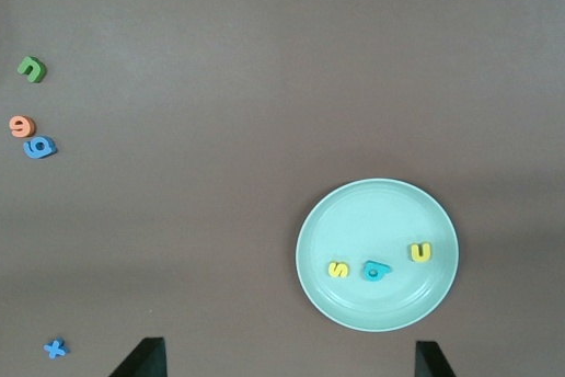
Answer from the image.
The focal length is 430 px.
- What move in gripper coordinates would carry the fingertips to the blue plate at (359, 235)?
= Right 0.061 meters, down 0.032 meters, forward 0.368 meters.
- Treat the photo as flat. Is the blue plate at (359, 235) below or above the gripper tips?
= Above.
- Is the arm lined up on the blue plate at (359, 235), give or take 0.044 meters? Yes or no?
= No.
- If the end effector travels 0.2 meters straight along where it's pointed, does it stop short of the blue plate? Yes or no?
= Yes.
